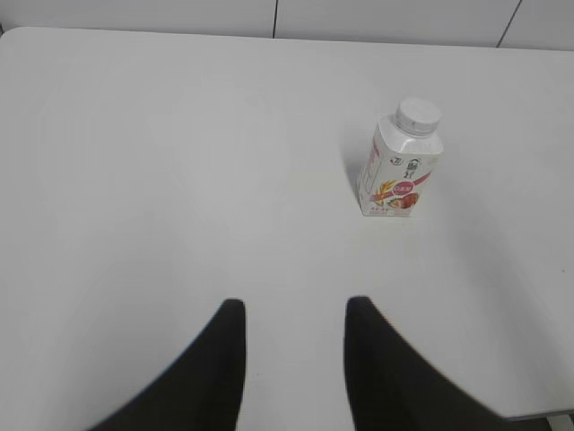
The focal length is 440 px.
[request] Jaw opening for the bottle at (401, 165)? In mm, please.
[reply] Around 52 mm
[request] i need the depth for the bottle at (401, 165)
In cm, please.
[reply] Around 34 cm
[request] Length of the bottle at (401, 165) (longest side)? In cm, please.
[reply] Around 10 cm
